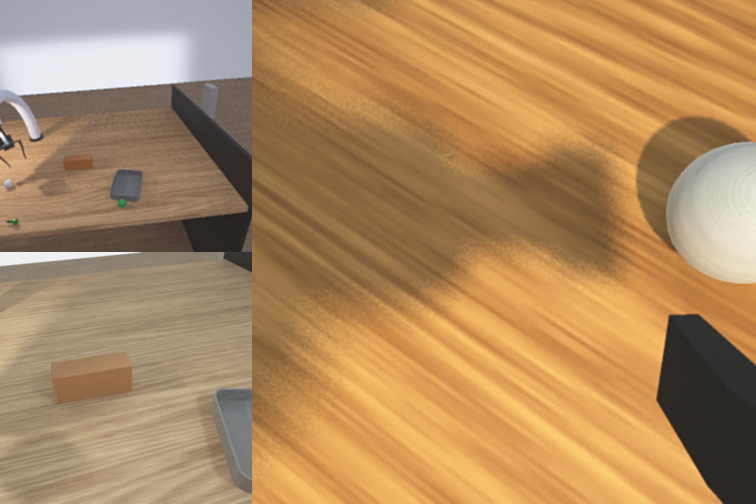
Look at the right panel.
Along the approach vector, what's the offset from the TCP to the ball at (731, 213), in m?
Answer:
0.050 meters more.
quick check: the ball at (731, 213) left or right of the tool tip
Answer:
I'm going with right.
